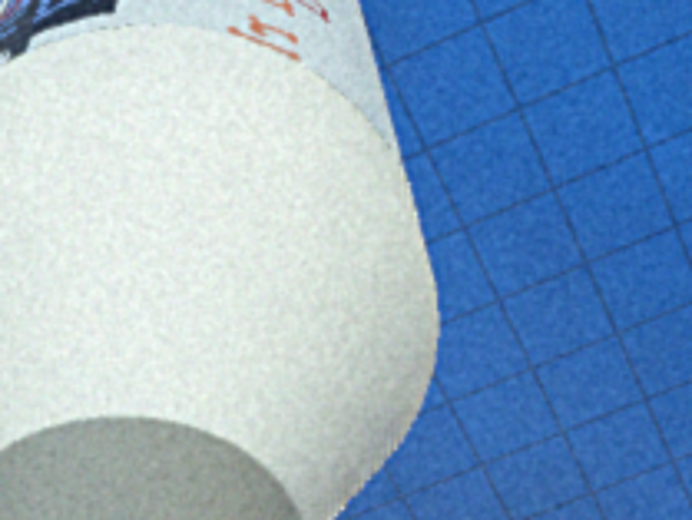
Please tell me whether the bottle at pixel (147,329) or the spot at (610,422) is farther from the camera.
Between the bottle at pixel (147,329) and the spot at (610,422), the greater distance from the camera belongs to the spot at (610,422).
What is the direct line distance between the bottle at pixel (147,329) and the spot at (120,84)?
Measured point to point, the bottle at pixel (147,329) and the spot at (120,84) are 2.5 cm apart.
Work out which of the spot at (120,84) and the spot at (683,31) is closer to the camera.
Of the spot at (683,31) and the spot at (120,84), the one nearer the lens is the spot at (120,84).
What is the true 3D distance from the spot at (236,322) to the spot at (683,31)?
The spot at (236,322) and the spot at (683,31) are 14.6 cm apart.
